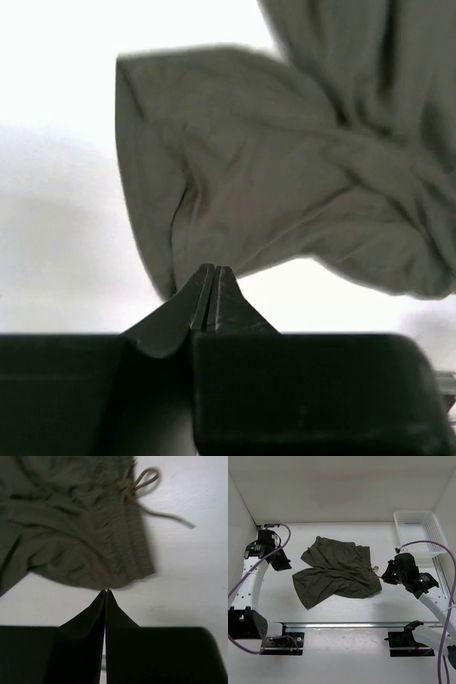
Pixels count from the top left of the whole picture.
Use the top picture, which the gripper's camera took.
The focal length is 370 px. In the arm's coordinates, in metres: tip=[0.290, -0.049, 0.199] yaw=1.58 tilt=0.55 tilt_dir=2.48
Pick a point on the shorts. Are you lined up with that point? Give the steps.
Shorts: at (312, 181)
Where the gripper would land: (142, 156)
Gap right in the image ≈ 0.163 m
Gap up in the image ≈ -0.039 m
Image right, in the arm's axes = (cos(yaw), sin(yaw)) = (cos(1.58), sin(1.58)) = (-0.009, 1.000)
Image up, in the arm's axes = (-sin(yaw), cos(yaw)) = (-1.000, -0.009)
Move = gap right · image right + gap up · image up = 0.163 · (-0.009, 1.000) + (-0.039) · (-1.000, -0.009) = (0.038, 0.163) m
Goal = tip + move = (0.290, -0.049) + (0.038, 0.163) = (0.328, 0.114) m
Distance to move = √(0.038² + 0.163²) = 0.167 m
Lined up (within 0.02 m)? 0.167 ≥ 0.02, so no
